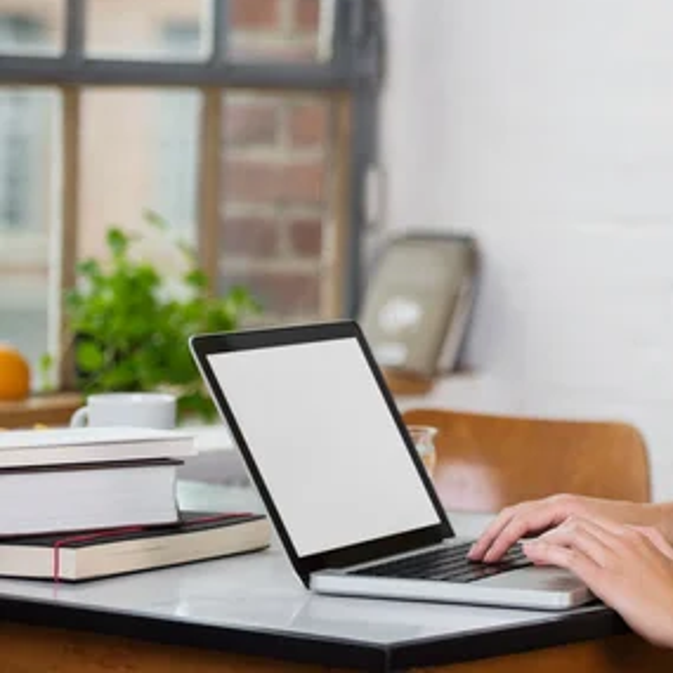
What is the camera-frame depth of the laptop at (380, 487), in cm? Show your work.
Edges: (191, 339), (593, 597)
Actual span across the line of sight ≈ 42.0 cm
Span in the image = √((593 − 191)² + (597 − 339)²) = 478 px
Focal length ≈ 3400 px
Depth = focal length × actual span ÷ span in the image = 3400 × 42.0 ÷ 478 = 298.7 cm
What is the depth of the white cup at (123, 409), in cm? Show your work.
Edges: (73, 413), (176, 413)
Actual span across the line of sight ≈ 10.0 cm
Span in the image = 176 − 73 = 103 px
Depth = focal length × actual span ÷ span in the image = 3400 × 10.0 ÷ 103 = 330.1 cm
